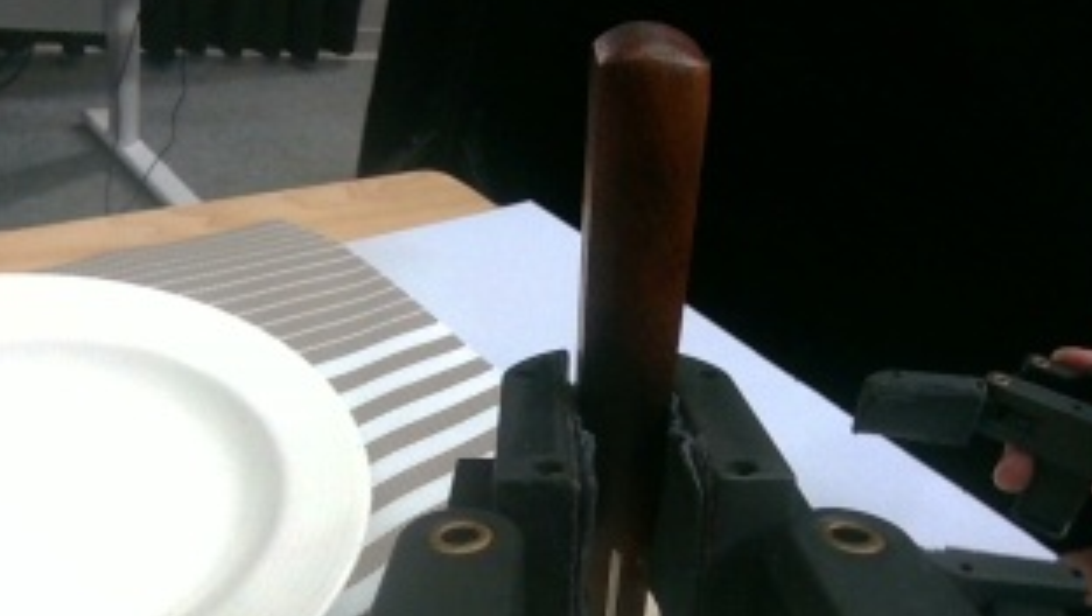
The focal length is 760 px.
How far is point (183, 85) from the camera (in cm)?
203.2
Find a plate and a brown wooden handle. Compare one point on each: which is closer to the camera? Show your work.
Plate: at (82, 463), depth ≈ 28.3 cm
Brown wooden handle: at (649, 68), depth ≈ 7.3 cm
Compare the depths: 7.3 < 28.3
Closer to the camera: brown wooden handle
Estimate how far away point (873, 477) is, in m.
0.465
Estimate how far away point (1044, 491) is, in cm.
26.0
